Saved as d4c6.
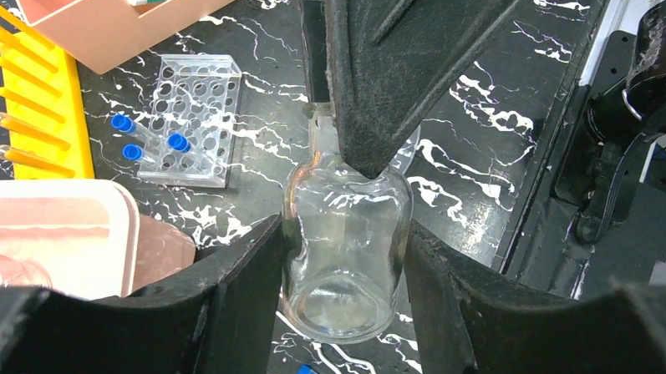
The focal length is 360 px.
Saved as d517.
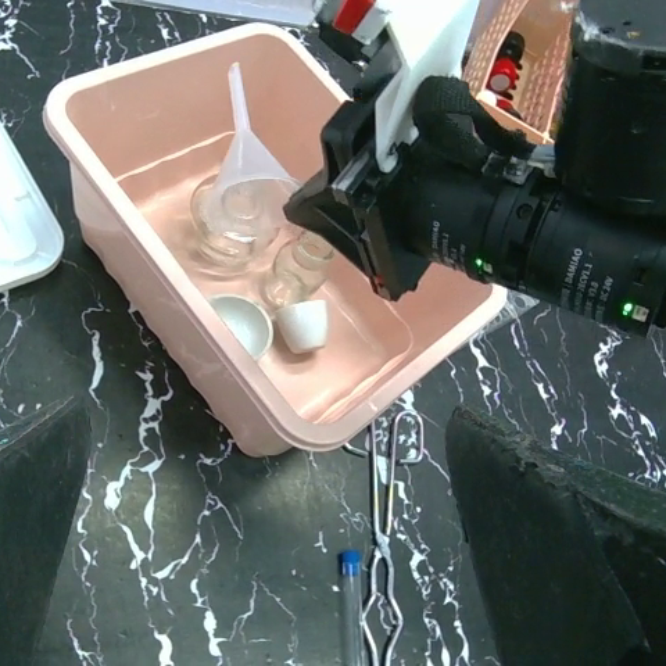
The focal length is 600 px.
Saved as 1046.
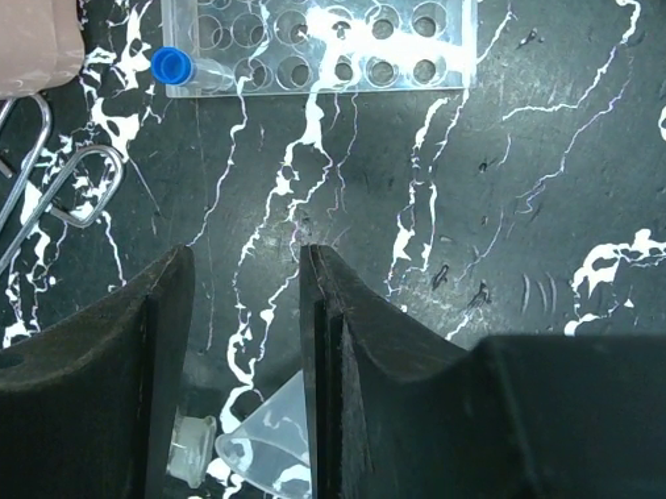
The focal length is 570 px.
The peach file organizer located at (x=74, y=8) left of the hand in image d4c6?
Yes.
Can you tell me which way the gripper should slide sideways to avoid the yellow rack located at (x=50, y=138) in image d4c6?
Right.
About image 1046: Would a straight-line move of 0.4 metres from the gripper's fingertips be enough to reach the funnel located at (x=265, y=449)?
Yes.
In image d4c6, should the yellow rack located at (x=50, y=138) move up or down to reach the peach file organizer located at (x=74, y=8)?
Up.
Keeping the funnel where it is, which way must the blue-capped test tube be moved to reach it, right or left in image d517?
Left.
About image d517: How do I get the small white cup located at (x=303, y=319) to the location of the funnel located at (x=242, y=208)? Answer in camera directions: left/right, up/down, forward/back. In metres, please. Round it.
Left by 0.05 metres / up by 0.09 metres / back by 0.01 metres.
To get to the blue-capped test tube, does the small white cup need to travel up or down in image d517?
Down.
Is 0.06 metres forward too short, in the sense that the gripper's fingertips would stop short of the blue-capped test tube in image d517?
Yes.
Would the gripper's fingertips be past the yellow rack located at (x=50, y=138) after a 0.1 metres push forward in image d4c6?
No.
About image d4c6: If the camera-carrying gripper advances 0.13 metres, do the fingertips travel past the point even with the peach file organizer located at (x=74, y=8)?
No.
